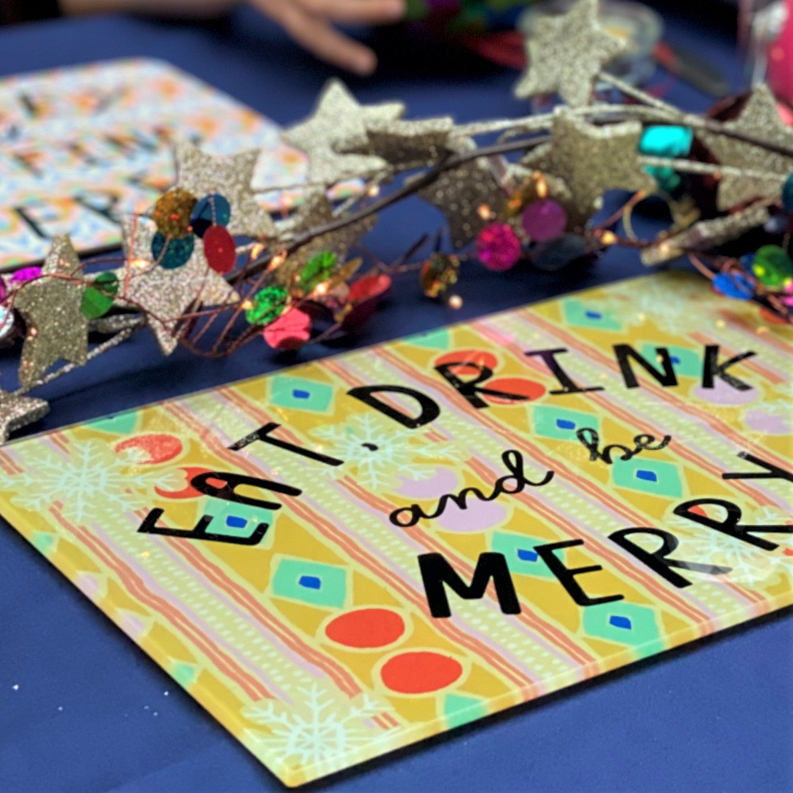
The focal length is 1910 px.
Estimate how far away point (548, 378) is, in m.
0.87
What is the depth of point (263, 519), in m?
0.76
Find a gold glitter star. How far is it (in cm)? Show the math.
Position in the image: (53, 314)
Opposite edges: (31, 385), (64, 236)
Size in pixels = sqrt((64 - 31)^2 + (385 - 236)^2) = 153 px
Real size ≈ 6.5 cm
Depth = focal length * real size / size in pixels = 1910 * 6.5 / 153 = 81.1 cm
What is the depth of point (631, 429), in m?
0.83
